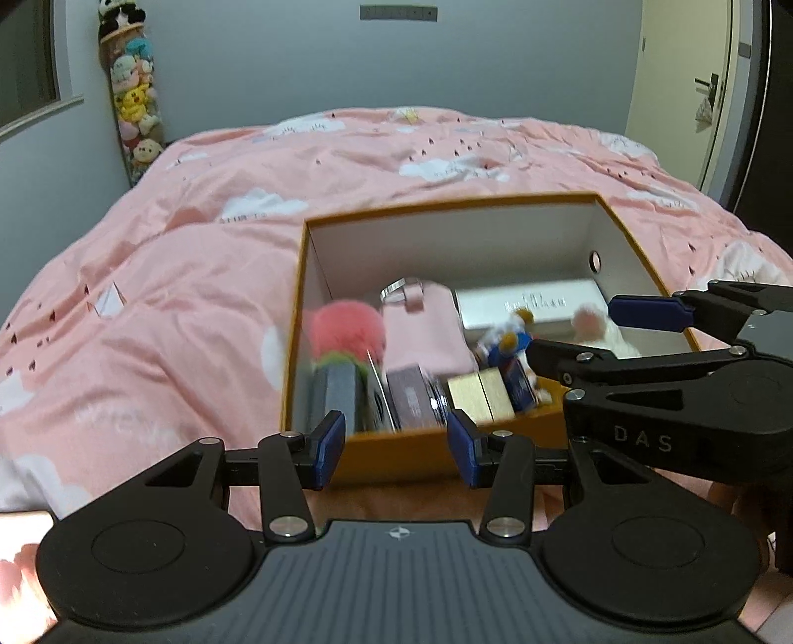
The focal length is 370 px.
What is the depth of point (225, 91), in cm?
158.7
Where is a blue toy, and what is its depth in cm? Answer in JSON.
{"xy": [510, 351], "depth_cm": 28.3}
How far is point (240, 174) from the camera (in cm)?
52.3
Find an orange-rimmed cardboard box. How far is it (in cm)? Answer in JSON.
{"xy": [446, 204], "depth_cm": 33.0}
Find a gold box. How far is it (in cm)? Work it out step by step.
Position in the image: (480, 396)
Edges: (454, 405), (507, 392)
Span in the image = √((507 - 454)² + (405 - 392)²) = 55 px
True span ≈ 4.1 cm
Depth = focal length × true span / span in the image = 370 × 4.1 / 55 = 27.6 cm
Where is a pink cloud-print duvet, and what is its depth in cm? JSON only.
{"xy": [198, 277], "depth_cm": 36.6}
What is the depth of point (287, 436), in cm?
10.2
